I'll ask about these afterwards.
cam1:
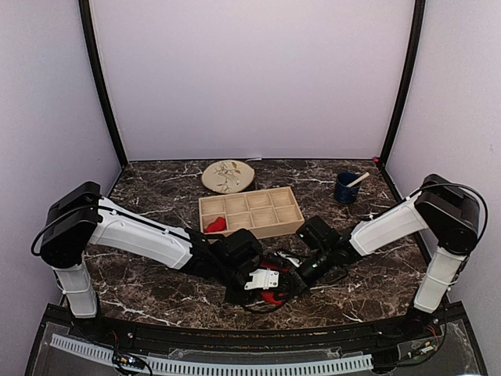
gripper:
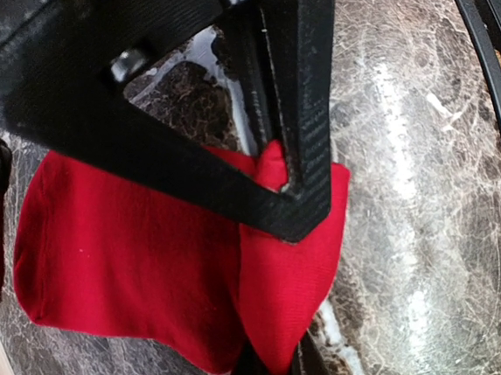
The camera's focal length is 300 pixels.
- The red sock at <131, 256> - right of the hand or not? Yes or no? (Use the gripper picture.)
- no
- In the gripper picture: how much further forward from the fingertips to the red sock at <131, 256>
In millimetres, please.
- 22 mm
